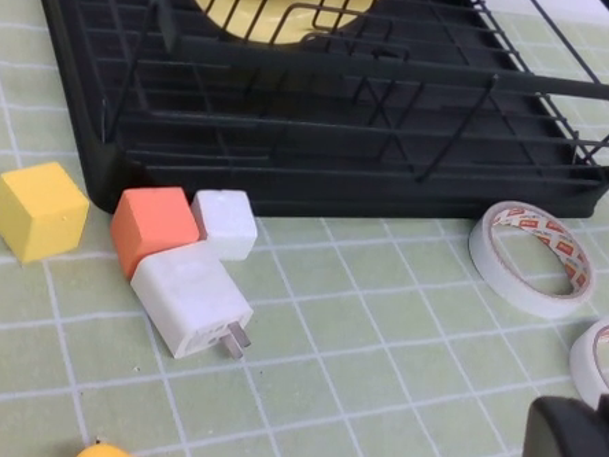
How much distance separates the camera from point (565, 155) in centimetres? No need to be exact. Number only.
70

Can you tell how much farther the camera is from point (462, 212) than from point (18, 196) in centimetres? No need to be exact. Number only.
19

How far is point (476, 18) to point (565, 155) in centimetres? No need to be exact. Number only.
19

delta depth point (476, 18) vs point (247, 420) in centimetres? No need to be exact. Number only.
38

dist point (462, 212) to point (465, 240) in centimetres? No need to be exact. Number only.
2

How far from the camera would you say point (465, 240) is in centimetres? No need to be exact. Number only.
61

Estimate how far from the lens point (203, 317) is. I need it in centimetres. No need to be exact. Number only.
43

